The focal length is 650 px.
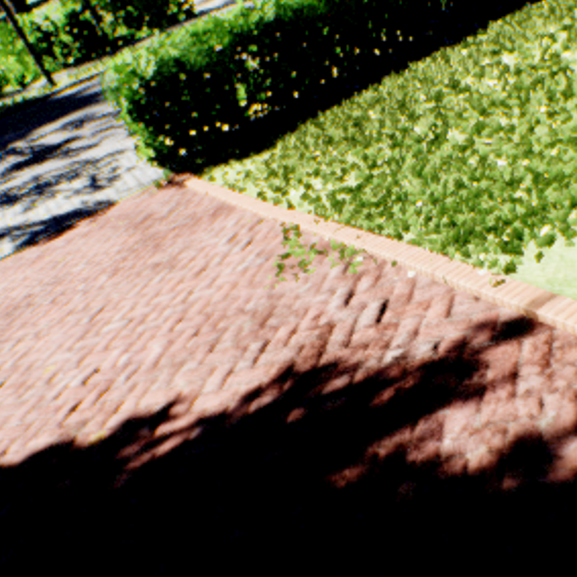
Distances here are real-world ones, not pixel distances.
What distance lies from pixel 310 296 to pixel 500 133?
2858 millimetres

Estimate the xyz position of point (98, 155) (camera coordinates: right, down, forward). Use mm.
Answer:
(-3555, -2554, 14029)

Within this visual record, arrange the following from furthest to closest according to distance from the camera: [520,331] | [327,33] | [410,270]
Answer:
[327,33] > [410,270] > [520,331]

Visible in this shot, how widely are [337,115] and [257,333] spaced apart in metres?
6.08

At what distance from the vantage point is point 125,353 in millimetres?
5571

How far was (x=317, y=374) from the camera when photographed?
400cm

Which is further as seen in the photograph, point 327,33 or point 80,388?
point 327,33

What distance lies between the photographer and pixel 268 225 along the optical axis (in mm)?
6947

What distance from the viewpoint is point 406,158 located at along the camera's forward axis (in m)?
6.63

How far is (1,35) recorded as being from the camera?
79.3 ft

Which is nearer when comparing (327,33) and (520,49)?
(520,49)

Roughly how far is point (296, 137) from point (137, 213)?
8.43ft

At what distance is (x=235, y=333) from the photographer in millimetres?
4977

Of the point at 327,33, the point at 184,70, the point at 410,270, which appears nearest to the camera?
the point at 410,270

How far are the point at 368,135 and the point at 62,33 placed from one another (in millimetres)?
20900

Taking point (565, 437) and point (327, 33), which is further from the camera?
point (327, 33)

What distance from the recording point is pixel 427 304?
4.12 m

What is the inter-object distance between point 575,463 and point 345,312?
2211mm

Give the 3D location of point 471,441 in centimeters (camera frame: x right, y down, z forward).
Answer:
(86, 72, 290)

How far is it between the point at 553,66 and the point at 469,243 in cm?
406

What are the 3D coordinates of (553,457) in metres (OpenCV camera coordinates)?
(1.13, 0.73, 2.59)

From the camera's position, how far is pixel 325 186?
280 inches

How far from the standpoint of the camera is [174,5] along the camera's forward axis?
26375 millimetres
